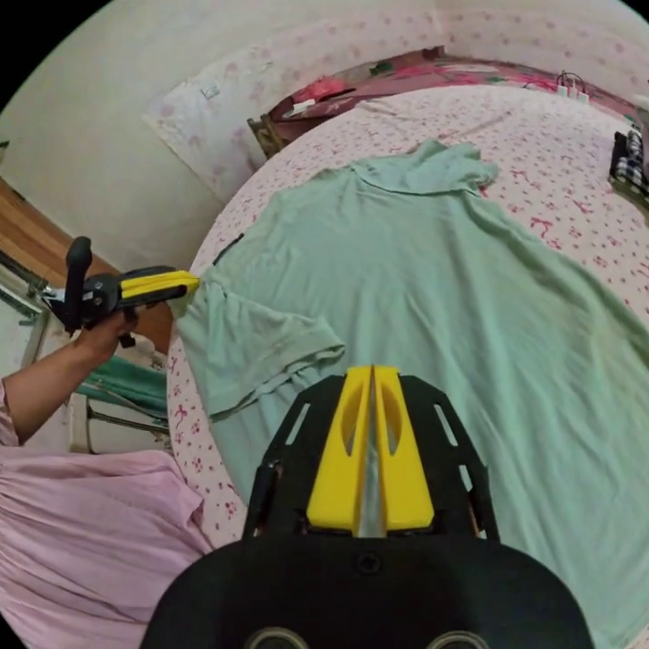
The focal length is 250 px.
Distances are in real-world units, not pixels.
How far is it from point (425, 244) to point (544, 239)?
0.14 meters

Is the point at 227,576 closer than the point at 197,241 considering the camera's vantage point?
Yes

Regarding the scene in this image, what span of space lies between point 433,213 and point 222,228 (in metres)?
0.42

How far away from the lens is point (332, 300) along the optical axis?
0.27 m

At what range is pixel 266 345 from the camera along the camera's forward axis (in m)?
0.27

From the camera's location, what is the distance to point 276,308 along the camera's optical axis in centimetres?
30.1

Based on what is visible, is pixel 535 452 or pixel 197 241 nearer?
pixel 535 452

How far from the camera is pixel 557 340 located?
0.495 ft

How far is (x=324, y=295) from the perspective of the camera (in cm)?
27.7

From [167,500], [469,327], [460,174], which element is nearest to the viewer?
[469,327]

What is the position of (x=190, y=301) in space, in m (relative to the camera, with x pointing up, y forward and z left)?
(0.044, 0.396, 0.222)

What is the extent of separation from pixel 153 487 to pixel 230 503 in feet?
0.38

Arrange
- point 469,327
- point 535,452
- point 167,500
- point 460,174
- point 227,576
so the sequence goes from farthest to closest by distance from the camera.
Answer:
point 460,174
point 167,500
point 469,327
point 535,452
point 227,576

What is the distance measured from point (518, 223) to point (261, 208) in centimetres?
42.8

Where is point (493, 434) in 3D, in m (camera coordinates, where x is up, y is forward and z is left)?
(-0.076, 0.143, -0.122)

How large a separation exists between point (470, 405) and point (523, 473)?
0.218 ft

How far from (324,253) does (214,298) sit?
0.17 meters

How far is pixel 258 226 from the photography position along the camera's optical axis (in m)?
0.42

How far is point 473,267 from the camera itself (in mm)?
215

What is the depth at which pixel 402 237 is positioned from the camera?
10.65 inches

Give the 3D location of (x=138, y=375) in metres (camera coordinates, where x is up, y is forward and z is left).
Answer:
(-0.135, 0.693, 0.608)

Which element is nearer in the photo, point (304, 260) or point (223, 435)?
point (223, 435)

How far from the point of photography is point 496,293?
0.19 m
